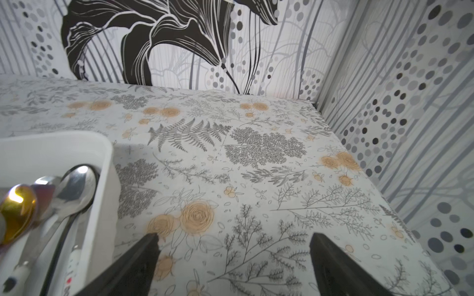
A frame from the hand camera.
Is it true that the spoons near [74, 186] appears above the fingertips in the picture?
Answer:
yes
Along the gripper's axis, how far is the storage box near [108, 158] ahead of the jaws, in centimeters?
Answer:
7.8 centimeters
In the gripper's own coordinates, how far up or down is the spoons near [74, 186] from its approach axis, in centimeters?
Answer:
3.2 centimeters down
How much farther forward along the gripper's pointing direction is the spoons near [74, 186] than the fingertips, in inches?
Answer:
3.4 inches
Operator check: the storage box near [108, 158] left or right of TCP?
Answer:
left
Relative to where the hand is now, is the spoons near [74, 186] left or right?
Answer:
left
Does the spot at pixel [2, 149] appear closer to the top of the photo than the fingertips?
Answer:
yes
